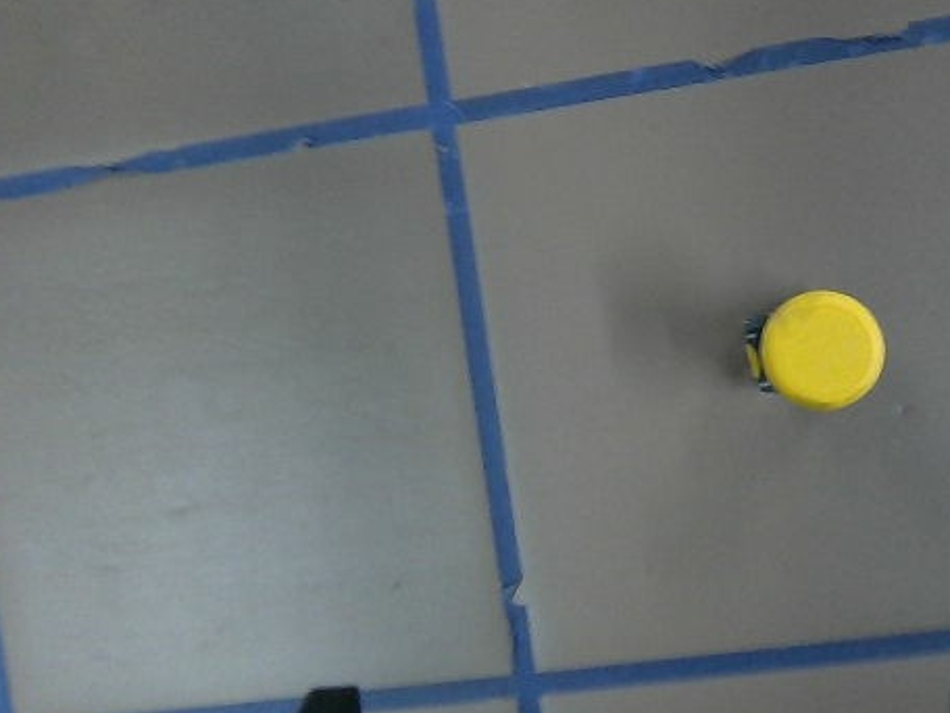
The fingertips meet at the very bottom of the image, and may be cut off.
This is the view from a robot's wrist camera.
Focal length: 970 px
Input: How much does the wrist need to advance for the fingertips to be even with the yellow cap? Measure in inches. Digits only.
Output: 6.1
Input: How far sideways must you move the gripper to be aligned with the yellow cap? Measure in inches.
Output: 2.6 right
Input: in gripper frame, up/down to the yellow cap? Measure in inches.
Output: 1.7 up
